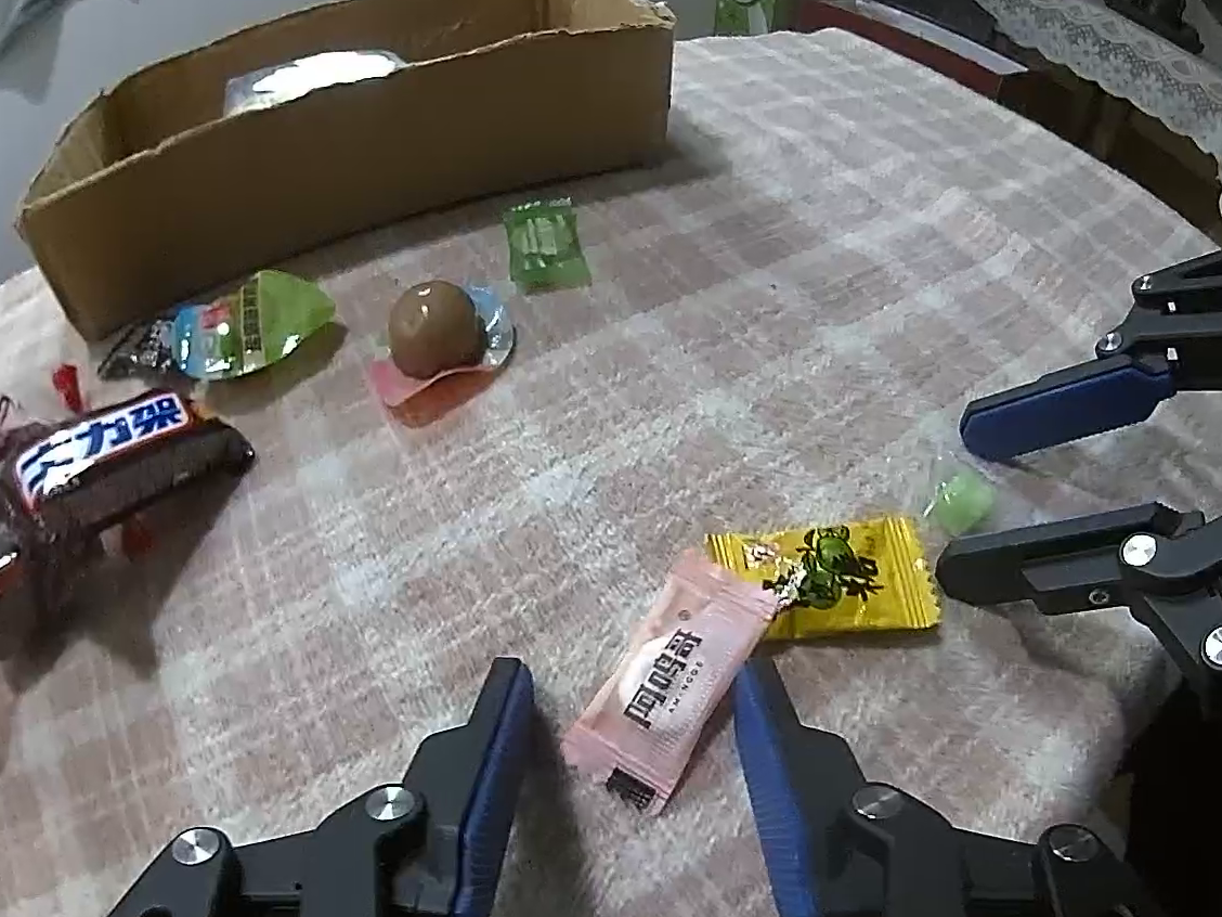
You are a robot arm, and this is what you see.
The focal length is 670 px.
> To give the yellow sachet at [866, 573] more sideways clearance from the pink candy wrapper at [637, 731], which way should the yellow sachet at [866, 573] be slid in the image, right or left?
Right
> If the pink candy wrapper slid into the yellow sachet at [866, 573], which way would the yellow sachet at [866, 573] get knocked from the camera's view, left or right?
Right
